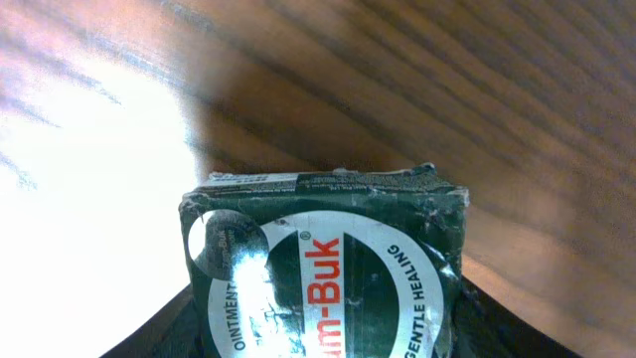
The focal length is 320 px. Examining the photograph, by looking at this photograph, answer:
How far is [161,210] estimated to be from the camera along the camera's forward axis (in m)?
0.090

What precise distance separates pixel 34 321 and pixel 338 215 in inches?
3.93

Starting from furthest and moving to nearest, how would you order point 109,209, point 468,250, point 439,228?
point 468,250, point 109,209, point 439,228

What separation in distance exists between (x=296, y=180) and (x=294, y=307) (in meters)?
0.027

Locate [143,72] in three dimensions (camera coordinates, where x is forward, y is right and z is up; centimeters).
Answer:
(7.7, -4.1, 2.5)

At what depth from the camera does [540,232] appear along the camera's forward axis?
0.123 metres

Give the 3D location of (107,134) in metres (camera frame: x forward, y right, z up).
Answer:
(0.080, -0.052, 0.011)

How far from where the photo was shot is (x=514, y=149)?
0.350 ft

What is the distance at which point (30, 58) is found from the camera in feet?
0.234

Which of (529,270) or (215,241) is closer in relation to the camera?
(215,241)

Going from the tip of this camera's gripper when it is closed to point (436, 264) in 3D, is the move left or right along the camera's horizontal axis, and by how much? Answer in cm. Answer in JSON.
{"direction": "right", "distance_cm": 2.5}

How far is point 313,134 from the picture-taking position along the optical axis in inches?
3.59

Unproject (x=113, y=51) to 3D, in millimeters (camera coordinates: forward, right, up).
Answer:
(74, -47, 29)

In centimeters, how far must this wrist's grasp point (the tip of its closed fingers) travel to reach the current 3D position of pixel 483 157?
7.0

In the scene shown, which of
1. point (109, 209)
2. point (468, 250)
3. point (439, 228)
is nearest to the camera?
point (439, 228)

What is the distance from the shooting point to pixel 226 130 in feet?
0.281

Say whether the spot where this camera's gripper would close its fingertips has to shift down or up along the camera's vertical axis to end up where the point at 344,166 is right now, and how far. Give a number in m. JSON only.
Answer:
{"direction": "up", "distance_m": 0.038}

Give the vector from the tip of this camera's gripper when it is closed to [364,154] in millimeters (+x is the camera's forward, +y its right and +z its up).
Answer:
(2, 15, 42)

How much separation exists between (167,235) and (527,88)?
11.8 centimetres

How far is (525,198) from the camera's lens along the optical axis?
11.6cm

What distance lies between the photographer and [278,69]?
0.083 meters

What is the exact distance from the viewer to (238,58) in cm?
8.0

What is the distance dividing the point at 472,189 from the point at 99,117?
112mm

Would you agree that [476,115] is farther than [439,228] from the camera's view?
Yes

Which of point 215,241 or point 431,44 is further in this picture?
point 431,44

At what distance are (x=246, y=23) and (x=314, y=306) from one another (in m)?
0.067

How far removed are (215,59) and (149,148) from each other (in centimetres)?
2.9
